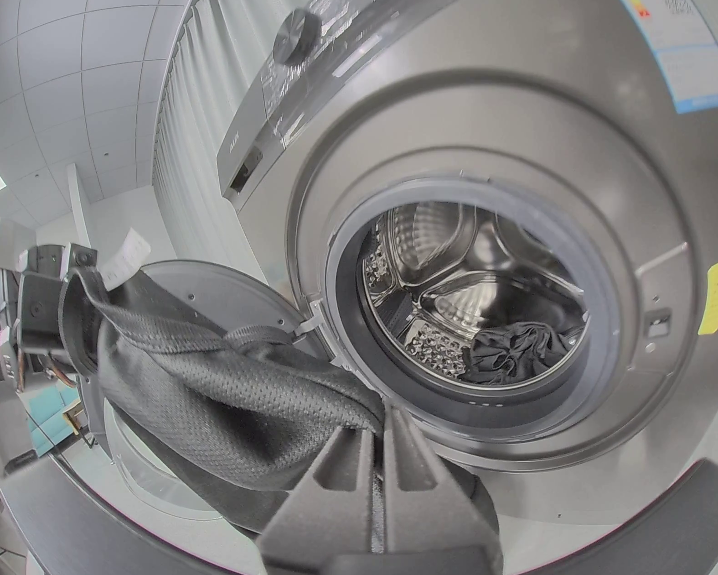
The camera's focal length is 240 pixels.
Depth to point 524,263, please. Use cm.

38.7 cm

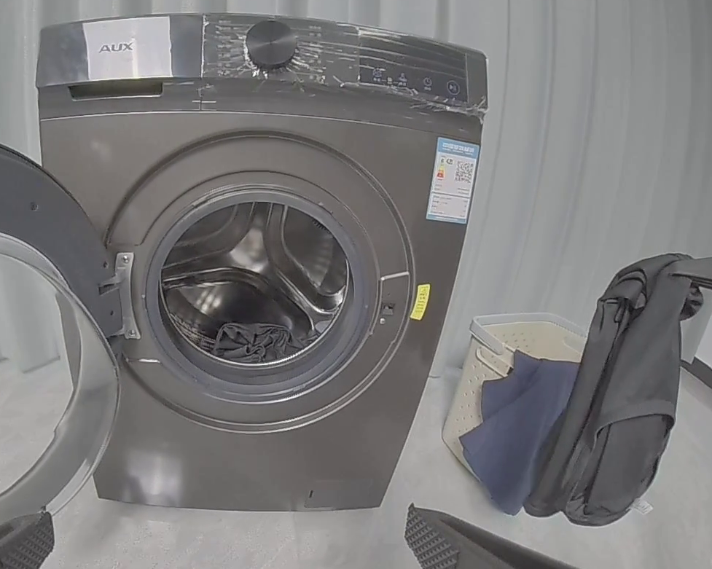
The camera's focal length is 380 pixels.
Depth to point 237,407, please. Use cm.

56.0 cm

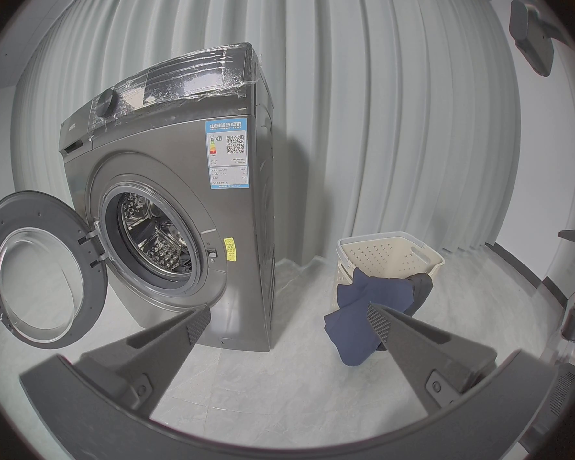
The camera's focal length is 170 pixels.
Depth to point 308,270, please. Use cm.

97.9 cm

